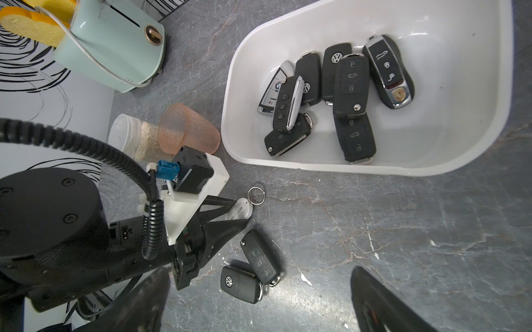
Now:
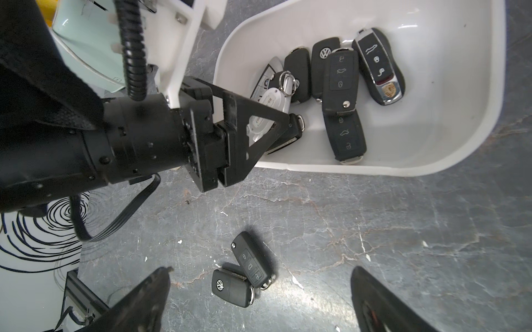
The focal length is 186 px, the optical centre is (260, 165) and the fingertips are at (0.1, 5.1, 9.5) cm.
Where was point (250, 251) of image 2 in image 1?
[259, 248]
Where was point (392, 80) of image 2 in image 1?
[402, 85]
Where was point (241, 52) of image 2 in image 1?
[253, 56]
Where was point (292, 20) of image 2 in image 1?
[304, 27]
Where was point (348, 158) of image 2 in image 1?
[357, 159]
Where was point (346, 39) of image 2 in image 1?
[357, 45]
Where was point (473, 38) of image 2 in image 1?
[483, 45]
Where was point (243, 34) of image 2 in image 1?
[256, 39]
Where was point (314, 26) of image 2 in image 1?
[326, 32]
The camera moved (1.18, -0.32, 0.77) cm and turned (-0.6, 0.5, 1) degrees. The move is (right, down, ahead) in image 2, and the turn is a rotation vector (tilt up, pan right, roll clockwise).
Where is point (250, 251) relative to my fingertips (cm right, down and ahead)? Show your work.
In image 1: (259, 248)
Lens distortion: small
With the camera's turn undone = (259, 248) rotated by (0.6, -0.5, -1) degrees = (259, 246)
Disparity in x = 259 - 250 = 9 px, too small to triangulate
Estimated depth ≈ 23.9 cm
Right of the camera ≈ -1.3 cm
Down from the camera ≈ 10.3 cm
Offset = (right, down, depth) - fingertips = (-1.3, 10.3, 23.9) - (0.1, 5.1, 9.5) = (-1.4, 5.2, 14.4) cm
Between the fingers? no
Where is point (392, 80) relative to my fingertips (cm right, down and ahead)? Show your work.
In image 1: (402, 85)
Lens distortion: small
With the camera's turn undone = (402, 85) rotated by (0.6, -0.5, -1) degrees = (399, 81)
Disparity in x = 399 - 392 = 7 px, too small to triangulate
Estimated depth ≈ 17.7 cm
Right of the camera ≈ 12.6 cm
Down from the camera ≈ -7.6 cm
Offset = (right, down, depth) - fingertips = (12.6, -7.6, 17.7) - (0.1, 5.1, 9.5) = (12.5, -12.7, 8.2) cm
Between the fingers? no
